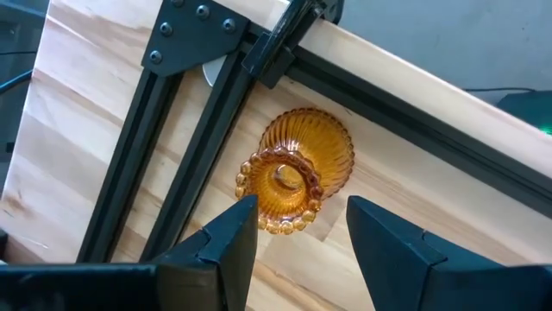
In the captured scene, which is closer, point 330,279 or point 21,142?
point 330,279

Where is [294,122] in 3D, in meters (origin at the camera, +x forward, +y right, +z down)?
(0.188, 0.011, -0.024)

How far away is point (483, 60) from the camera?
86.3cm

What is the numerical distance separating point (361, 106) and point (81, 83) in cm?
23.1

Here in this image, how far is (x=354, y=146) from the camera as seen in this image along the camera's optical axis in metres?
0.196

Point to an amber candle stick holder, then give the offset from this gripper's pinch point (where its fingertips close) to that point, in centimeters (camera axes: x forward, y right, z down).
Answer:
[297, 168], offset (1.2, -0.2, -1.5)

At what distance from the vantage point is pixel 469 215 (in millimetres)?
187

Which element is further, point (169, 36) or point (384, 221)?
point (169, 36)

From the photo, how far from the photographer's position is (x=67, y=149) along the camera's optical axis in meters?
0.251

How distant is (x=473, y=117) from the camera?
169mm

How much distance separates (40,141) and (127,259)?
136 mm

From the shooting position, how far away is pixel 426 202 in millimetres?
192

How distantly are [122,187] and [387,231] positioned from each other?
0.216 metres

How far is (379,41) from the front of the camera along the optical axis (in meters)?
0.921

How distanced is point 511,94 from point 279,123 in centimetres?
99.1

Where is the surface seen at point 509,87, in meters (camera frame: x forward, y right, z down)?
(0.861, 0.721, -0.220)

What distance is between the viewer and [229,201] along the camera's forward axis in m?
0.226

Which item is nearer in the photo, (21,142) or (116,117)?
(116,117)
